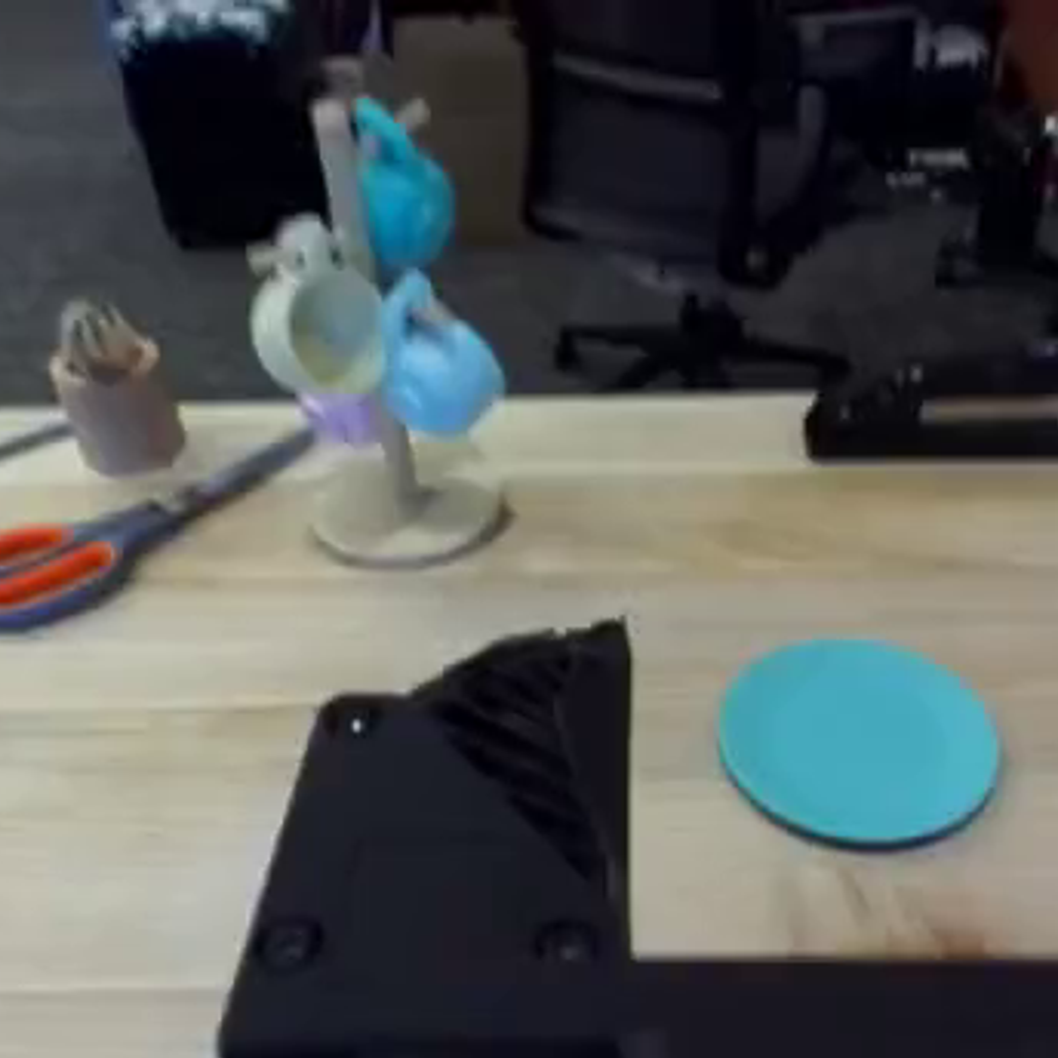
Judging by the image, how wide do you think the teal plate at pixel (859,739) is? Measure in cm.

11.6 cm

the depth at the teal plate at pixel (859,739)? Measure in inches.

18.4 in

